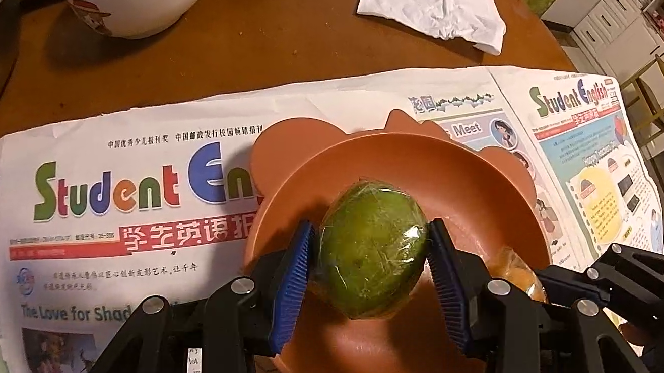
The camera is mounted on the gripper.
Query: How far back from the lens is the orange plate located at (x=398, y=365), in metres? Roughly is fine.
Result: About 0.12 m from the camera.
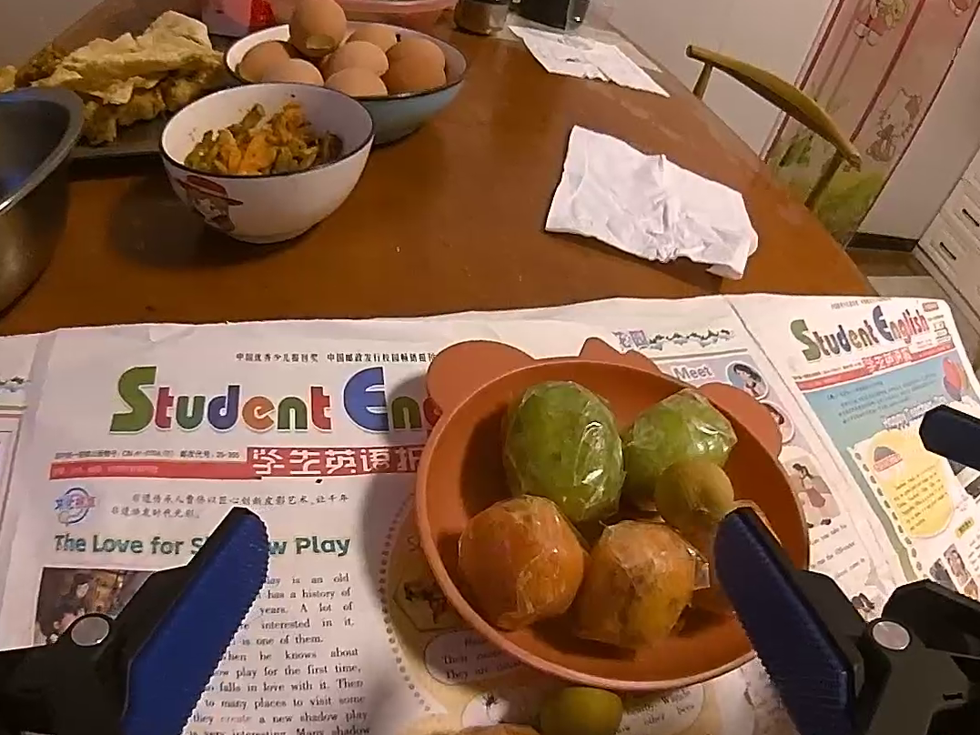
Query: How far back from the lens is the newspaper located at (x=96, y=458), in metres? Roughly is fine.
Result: About 0.18 m from the camera.
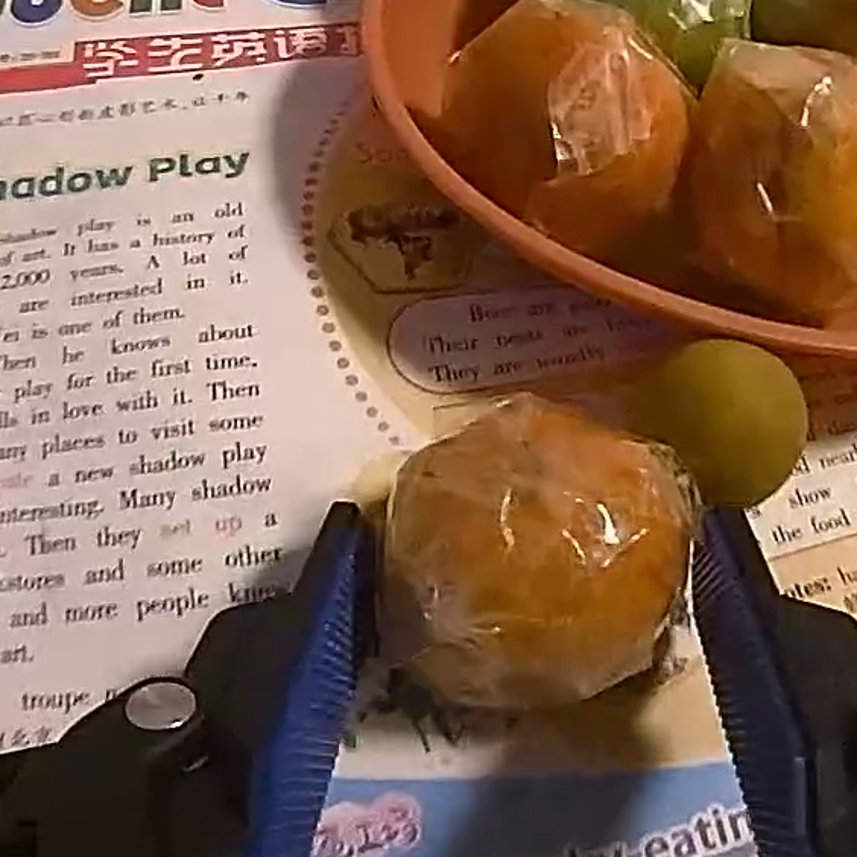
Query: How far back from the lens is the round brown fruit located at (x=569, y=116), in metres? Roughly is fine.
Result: About 0.14 m from the camera.
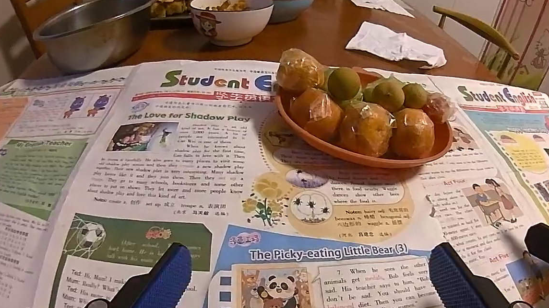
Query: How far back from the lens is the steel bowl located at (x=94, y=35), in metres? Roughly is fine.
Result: About 0.24 m from the camera.
